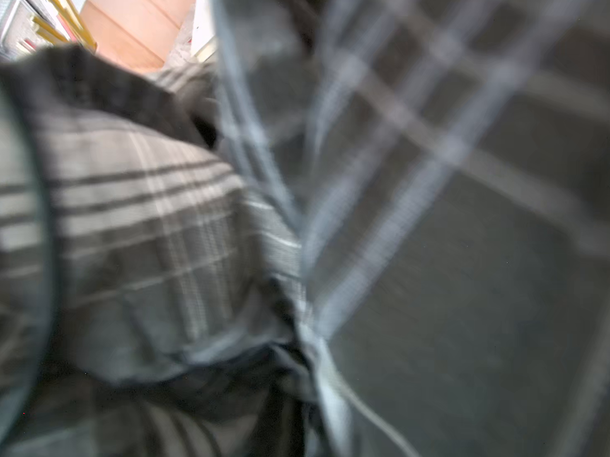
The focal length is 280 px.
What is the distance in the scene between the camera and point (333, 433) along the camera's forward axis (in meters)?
0.065

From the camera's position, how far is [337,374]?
3.09 inches

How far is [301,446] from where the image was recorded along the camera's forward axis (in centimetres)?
6.2

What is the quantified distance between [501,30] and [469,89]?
0.013 metres

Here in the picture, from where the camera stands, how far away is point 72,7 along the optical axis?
0.314 meters

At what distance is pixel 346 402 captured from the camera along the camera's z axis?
0.076 meters

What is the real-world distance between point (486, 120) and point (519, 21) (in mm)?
20

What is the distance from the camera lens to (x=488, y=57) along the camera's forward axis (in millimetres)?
51

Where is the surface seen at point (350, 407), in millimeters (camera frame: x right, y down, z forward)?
(12, 44, 75)

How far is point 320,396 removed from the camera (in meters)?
0.077

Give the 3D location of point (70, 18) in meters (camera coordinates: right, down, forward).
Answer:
(-0.262, -0.220, 0.312)

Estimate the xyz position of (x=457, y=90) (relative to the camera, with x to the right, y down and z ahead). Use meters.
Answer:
(0.029, -0.024, 0.051)

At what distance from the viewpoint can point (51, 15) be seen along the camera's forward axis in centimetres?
32.7

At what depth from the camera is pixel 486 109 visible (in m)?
0.049
